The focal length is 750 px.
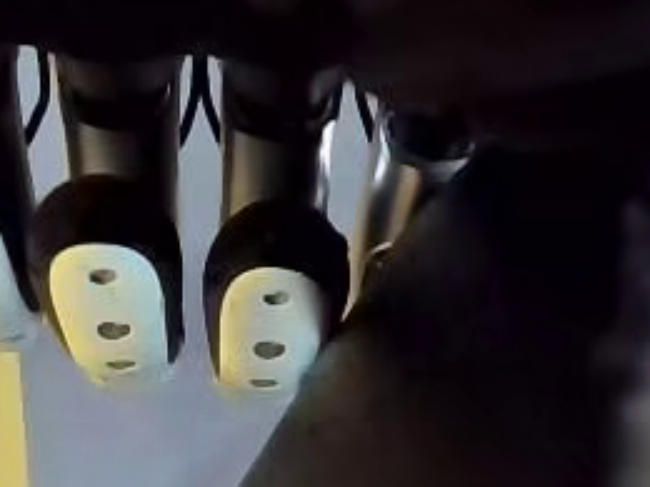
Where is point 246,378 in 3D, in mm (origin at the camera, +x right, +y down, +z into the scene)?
(-13, 21, 118)

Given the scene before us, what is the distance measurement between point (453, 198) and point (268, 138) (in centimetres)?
3.0

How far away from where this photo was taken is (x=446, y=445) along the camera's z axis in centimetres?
6.4

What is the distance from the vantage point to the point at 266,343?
113 mm

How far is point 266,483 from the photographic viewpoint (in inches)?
2.90

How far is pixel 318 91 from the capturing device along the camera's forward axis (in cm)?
10.1

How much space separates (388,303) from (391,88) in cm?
2.4

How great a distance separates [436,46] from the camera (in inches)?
3.09

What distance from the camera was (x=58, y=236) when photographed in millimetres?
107

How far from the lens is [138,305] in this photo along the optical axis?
0.116m

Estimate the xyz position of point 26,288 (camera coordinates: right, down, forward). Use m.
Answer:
(-0.047, 0.007, 0.119)

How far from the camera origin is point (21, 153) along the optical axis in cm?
11.1

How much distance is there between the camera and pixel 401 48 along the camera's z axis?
0.265ft

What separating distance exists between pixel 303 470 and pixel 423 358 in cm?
1.6

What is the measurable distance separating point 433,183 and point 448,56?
2.5 centimetres

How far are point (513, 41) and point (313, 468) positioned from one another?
0.141 ft

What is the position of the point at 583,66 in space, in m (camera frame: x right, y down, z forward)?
(0.023, -0.015, 0.073)
